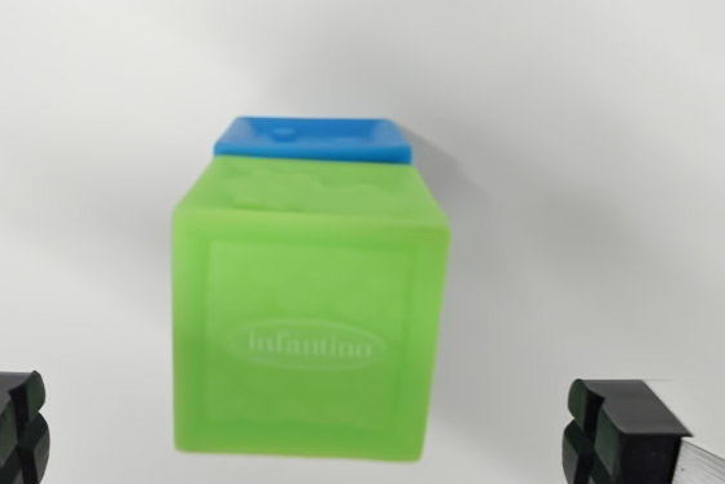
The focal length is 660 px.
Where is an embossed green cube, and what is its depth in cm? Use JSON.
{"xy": [311, 262], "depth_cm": 12.7}
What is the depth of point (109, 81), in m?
0.222
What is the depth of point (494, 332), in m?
0.246
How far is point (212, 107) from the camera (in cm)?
22.4
